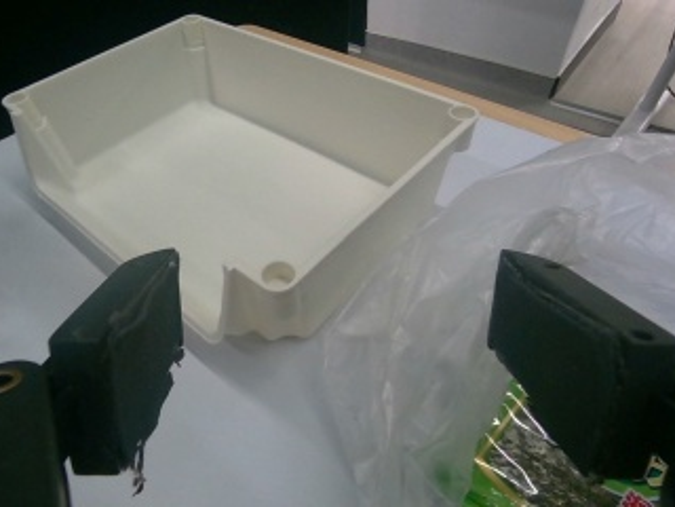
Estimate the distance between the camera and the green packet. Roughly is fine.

Somewhere near 22 centimetres.

